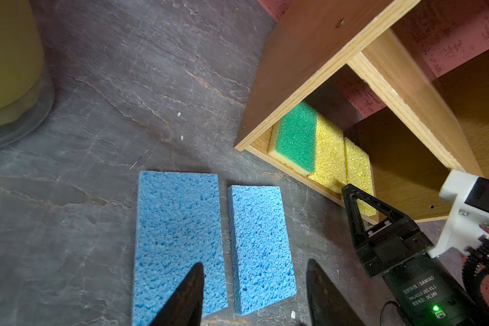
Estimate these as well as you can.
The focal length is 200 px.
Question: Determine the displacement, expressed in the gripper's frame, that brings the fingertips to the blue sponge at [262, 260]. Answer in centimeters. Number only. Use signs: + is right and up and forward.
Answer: [1.0, -10.3, 8.6]

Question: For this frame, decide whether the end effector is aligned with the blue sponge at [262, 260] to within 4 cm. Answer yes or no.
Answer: no

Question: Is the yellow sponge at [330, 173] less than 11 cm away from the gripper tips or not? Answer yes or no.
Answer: no

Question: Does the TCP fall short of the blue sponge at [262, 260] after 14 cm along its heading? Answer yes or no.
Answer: no

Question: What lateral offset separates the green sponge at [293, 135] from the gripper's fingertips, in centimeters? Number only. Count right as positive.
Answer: 5.8

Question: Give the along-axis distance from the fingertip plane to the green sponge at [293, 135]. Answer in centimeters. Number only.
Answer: 20.4

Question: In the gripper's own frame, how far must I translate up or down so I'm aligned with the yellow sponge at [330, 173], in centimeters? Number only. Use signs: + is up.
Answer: -6.9

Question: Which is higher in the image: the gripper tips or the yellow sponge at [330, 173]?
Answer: the yellow sponge at [330, 173]

